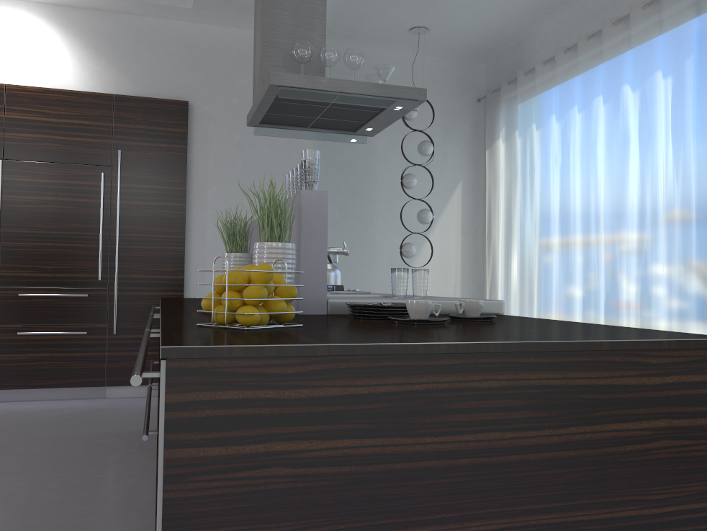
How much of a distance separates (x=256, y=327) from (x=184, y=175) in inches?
164

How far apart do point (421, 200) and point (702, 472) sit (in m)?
5.04

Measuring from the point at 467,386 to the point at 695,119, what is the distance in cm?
388

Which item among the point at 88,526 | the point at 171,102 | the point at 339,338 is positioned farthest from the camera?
the point at 171,102

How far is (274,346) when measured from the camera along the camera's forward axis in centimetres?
115

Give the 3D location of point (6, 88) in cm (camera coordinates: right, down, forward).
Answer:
(-273, -139, 503)

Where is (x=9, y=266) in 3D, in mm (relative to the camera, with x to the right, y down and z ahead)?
(-2693, 11, 5005)

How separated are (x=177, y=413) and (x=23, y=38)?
5106 millimetres

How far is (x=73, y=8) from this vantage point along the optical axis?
5.24 meters

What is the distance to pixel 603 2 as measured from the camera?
5.33m

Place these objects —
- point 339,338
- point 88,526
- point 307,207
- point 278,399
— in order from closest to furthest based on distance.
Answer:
1. point 278,399
2. point 339,338
3. point 307,207
4. point 88,526

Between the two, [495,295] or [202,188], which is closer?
[202,188]

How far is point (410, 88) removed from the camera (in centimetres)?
366

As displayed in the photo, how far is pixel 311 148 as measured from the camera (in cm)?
580

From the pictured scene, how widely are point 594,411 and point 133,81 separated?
5013 millimetres

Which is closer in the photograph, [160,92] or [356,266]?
[160,92]

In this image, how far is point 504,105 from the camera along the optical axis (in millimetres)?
6651

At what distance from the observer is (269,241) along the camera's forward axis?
2.14 metres

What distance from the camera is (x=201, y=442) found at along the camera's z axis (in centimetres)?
111

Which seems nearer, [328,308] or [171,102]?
[328,308]

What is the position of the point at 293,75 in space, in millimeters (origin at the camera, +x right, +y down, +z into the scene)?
(-327, -1033, 3464)

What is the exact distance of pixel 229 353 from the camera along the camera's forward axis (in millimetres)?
1122

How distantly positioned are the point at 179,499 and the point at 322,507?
0.25 m
